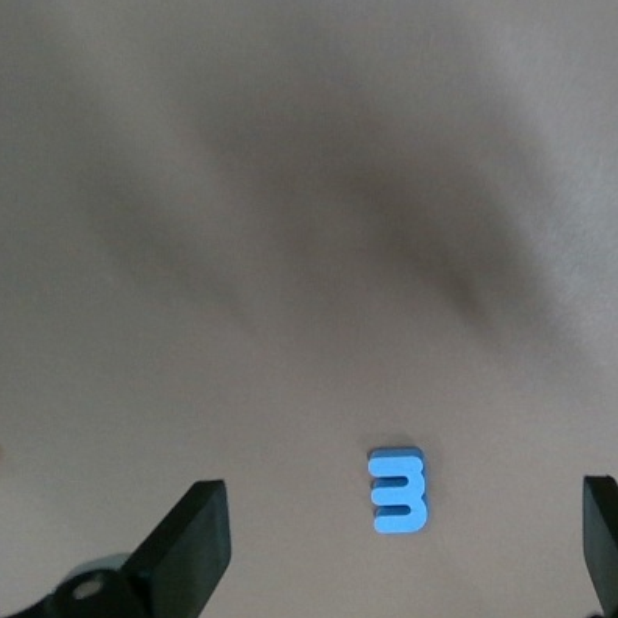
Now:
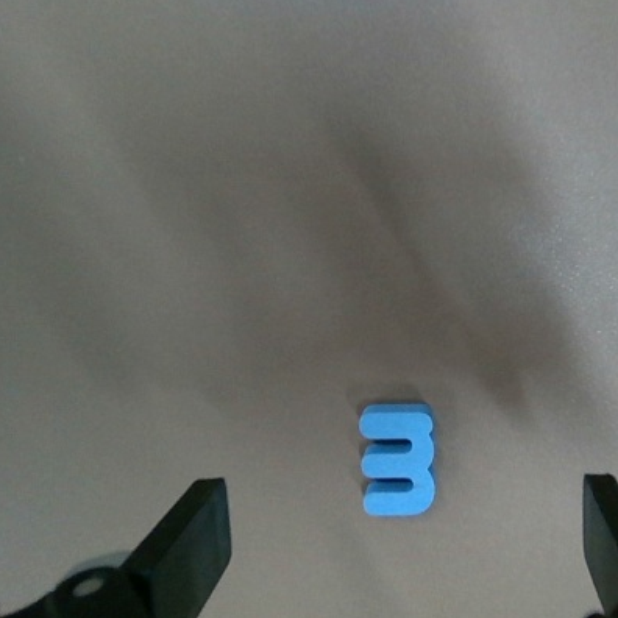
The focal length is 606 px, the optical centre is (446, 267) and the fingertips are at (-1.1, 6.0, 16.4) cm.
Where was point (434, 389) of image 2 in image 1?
[424, 437]
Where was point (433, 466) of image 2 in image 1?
[425, 495]
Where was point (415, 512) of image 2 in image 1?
[414, 530]
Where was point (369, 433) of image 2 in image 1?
[375, 472]
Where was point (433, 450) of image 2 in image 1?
[424, 483]
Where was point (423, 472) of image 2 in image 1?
[418, 499]
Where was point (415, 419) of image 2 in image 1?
[410, 461]
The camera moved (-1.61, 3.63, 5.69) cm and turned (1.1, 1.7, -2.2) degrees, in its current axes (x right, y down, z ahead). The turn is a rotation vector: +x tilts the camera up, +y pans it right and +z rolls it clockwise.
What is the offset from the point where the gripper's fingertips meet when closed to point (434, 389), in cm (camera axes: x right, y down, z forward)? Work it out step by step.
Match in image 1: (424, 437)
Lens distortion: small
Without the rotation = (424, 437) rotated by (-1.1, -1.7, 2.2) degrees = (399, 449)
Disparity in y = 449 - 389 = 60 px
Pixels from centre = 449 - 267 = 182 px
Depth = (focal length * move down - pixels from centre * move ahead) / disparity = (606 * 3.63 - 182 * 5.69) / 60 = (2199.78 - 1035.58) / 60 = 1164.2 / 60 = 19.4 cm
Right of the camera = (x - centre x) * depth / focal length = (434 - 446) * 19.4 / 606 = -0.4 cm
Down from the camera = (y - centre y) * depth / focal length = (389 - 267) * 19.4 / 606 = 3.9 cm
Offset = (right, down, depth) - fingertips = (-0.4, 3.9, 19.4) - (-1.1, 6.0, 16.4) = (0.7, -2.1, 3.0) cm
Would the fingertips close on that exact spot? no
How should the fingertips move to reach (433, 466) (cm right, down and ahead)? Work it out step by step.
Match in image 1: (425, 495)
Lens distortion: small
Without the rotation = (425, 495) rotated by (-1.1, -1.7, 2.2) degrees = (398, 507)
Disparity in y = 507 - 466 = 41 px
Pixels from centre = 507 - 267 = 240 px
Depth = (focal length * move down - pixels from centre * move ahead) / disparity = (606 * 3.63 - 240 * 5.69) / 41 = (2199.78 - 1365.6) / 41 = 834.18 / 41 = 20.3 cm
Right of the camera = (x - centre x) * depth / focal length = (433 - 446) * 20.3 / 606 = -0.4 cm
Down from the camera = (y - centre y) * depth / focal length = (466 - 267) * 20.3 / 606 = 6.7 cm
Offset = (right, down, depth) - fingertips = (-0.4, 6.7, 20.3) - (-1.1, 6.0, 16.4) = (0.7, 0.7, 3.9) cm
Would the fingertips close on that exact spot? no
